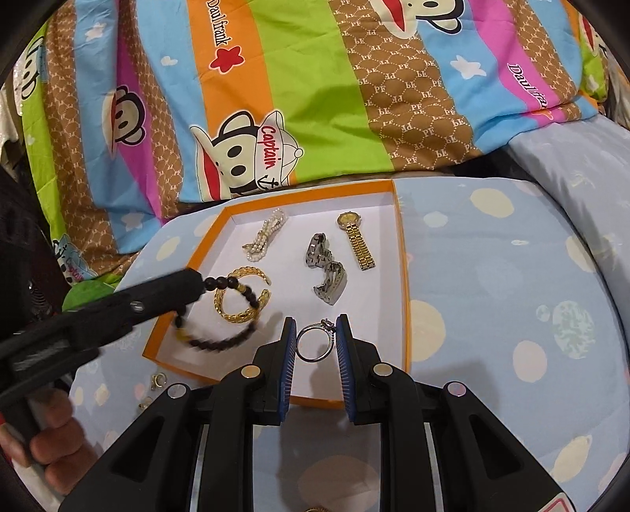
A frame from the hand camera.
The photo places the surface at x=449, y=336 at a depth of 0.14 m.
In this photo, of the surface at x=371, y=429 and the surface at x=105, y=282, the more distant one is the surface at x=105, y=282.
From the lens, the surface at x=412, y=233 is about 0.21 m away.
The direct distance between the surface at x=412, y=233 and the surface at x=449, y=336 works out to 0.10 m.
